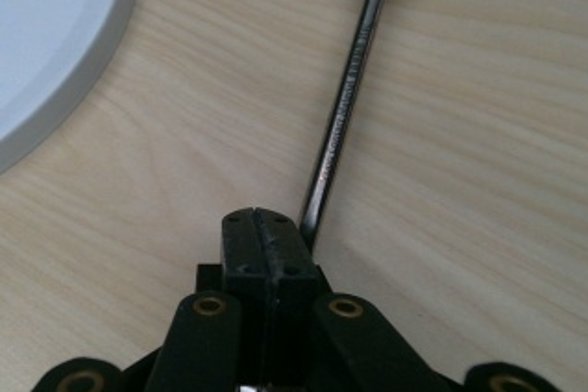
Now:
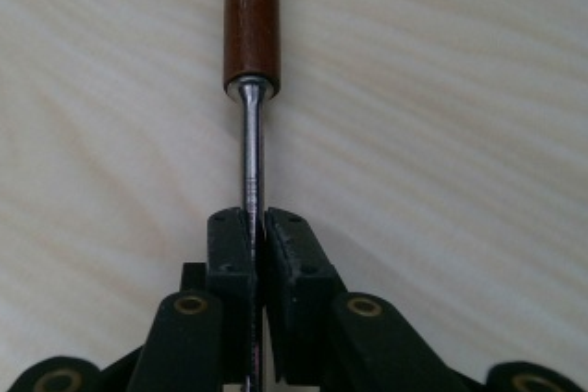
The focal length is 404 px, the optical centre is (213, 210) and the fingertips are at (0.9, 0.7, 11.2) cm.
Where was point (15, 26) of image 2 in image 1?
[158, 85]
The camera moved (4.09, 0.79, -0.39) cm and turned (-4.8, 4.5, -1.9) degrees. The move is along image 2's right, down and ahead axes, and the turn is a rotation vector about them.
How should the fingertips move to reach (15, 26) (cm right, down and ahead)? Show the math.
Match in image 1: (158, 85)
Lens distortion: small
With the camera's turn undone = (158, 85) rotated by (4.8, -4.5, 1.9) degrees = (128, 42)
Disparity in x = 128 - 15 = 113 px
Pixels from centre = 128 - 213 = -85 px
Depth = (focal length * move right - pixels from centre * move ahead) / disparity = (404 * 4.09 - (-85) * (-0.39)) / 113 = (1652.36 - 33.15) / 113 = 1619.21 / 113 = 14.3 cm
Right of the camera = (x - centre x) * depth / focal length = (15 - 213) * 14.3 / 404 = -7.0 cm
Down from the camera = (y - centre y) * depth / focal length = (26 - 210) * 14.3 / 404 = -6.5 cm
Offset = (right, down, depth) - fingertips = (-7.0, -6.5, 14.3) - (0.9, 0.7, 11.2) = (-7.9, -7.2, 3.1) cm
Would closing now pinch that exact spot? no
